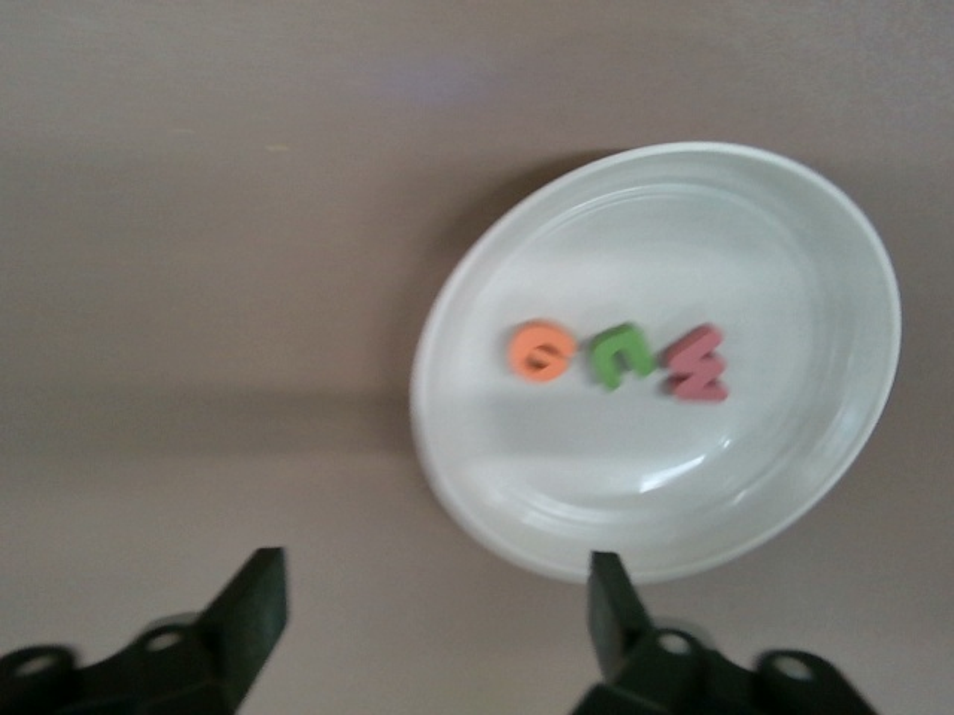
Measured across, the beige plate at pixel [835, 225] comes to 199mm.
